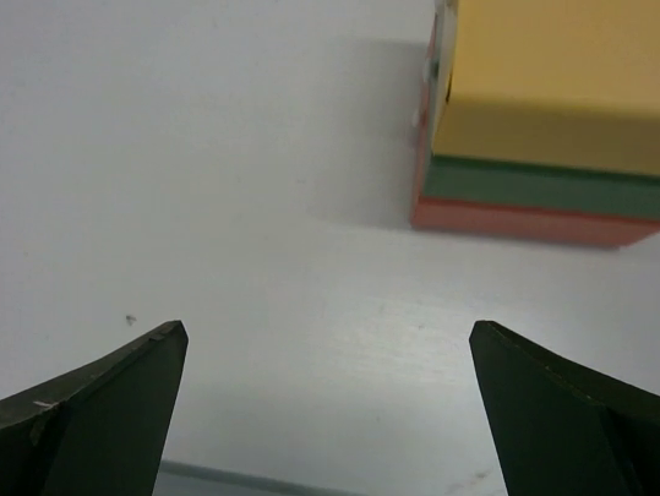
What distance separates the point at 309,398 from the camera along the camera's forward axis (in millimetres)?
422

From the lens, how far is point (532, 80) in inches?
9.96

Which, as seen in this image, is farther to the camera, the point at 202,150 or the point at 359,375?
the point at 202,150

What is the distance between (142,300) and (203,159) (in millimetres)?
151

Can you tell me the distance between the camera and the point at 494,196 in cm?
35.6

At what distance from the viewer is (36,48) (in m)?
0.539

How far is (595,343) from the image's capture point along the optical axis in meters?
0.419

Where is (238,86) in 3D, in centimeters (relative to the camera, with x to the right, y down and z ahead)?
(-9.7, -17.0, 50.9)

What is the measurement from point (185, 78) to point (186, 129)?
6.0 centimetres

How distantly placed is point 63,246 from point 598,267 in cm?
51.0

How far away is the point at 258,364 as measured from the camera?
432 millimetres

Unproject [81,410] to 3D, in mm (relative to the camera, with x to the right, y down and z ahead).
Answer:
(-46, 30, 88)

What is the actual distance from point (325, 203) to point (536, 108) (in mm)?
244

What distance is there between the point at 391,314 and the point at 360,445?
116 mm

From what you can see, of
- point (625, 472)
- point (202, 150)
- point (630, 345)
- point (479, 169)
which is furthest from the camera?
point (202, 150)

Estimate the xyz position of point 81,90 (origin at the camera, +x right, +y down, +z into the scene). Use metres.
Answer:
(-0.269, -0.171, 0.520)

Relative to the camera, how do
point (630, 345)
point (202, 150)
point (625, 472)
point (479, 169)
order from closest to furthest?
point (625, 472) → point (479, 169) → point (630, 345) → point (202, 150)

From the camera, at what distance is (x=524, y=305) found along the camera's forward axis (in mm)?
431

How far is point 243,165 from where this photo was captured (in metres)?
0.484

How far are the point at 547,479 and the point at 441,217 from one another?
1.067 feet

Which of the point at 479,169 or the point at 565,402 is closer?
the point at 565,402

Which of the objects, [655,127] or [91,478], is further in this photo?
[655,127]

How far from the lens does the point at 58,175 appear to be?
0.494 meters
